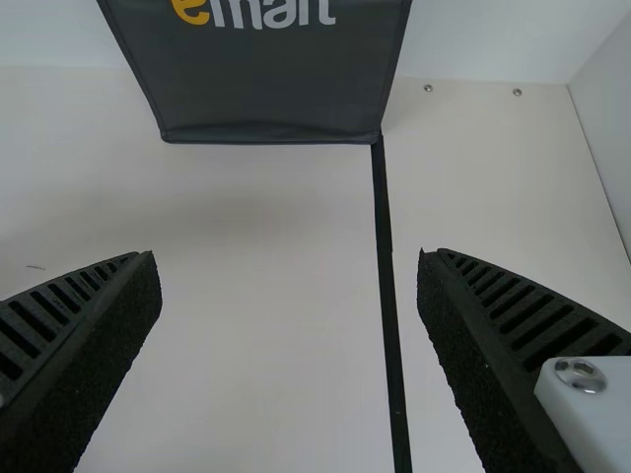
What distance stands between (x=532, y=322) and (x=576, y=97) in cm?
66.1

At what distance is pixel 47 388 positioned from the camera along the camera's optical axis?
0.215ft

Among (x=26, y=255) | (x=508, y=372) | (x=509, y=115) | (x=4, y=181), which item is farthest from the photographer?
(x=509, y=115)

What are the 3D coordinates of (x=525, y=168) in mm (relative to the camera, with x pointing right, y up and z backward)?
(291, 95, -537)

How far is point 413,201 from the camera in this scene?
1.654ft

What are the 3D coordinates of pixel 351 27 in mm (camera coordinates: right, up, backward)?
(34, 202, -372)

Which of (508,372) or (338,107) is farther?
(338,107)

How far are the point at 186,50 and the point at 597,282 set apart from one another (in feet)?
1.779

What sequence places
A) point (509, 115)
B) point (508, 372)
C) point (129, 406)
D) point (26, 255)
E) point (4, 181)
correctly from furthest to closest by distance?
point (509, 115), point (4, 181), point (26, 255), point (129, 406), point (508, 372)

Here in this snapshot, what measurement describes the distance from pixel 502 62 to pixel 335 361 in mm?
496

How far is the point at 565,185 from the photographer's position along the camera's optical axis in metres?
0.527

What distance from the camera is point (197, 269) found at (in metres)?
0.451

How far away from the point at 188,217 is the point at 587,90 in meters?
0.595

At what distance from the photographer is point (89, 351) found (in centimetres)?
7.8

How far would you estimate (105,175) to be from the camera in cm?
50.0

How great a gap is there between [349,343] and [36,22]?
0.580 metres

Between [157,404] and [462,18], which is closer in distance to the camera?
[157,404]

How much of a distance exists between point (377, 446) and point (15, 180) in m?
0.538

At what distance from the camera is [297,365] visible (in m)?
0.411

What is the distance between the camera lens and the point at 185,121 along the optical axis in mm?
498

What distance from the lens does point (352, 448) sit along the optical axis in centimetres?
38.1

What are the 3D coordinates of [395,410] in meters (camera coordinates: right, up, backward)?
(0.082, -0.180, -0.397)
